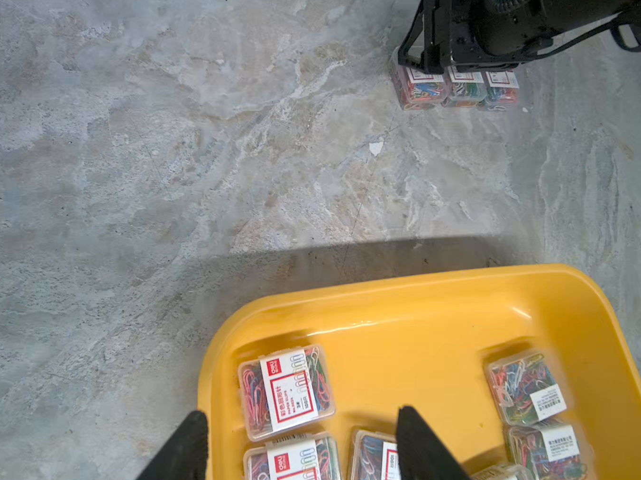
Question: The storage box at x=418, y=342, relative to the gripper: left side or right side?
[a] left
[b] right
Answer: [b] right

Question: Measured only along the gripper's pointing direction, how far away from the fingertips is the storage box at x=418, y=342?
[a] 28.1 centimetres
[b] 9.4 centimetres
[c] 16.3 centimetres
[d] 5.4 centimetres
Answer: [c] 16.3 centimetres

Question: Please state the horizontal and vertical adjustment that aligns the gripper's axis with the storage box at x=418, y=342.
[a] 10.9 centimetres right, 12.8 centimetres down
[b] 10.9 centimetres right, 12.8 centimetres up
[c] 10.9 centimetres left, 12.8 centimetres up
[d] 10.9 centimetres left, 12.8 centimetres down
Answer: [a] 10.9 centimetres right, 12.8 centimetres down

